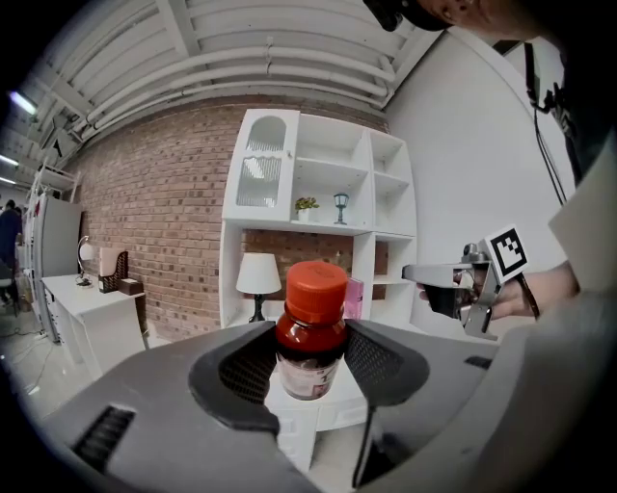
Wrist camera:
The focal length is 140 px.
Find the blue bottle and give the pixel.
No blue bottle in view.
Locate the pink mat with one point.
No pink mat visible.
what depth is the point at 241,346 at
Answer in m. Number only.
0.063
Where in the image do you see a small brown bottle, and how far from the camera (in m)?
310,332, 0.082 meters
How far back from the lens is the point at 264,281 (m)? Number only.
0.612
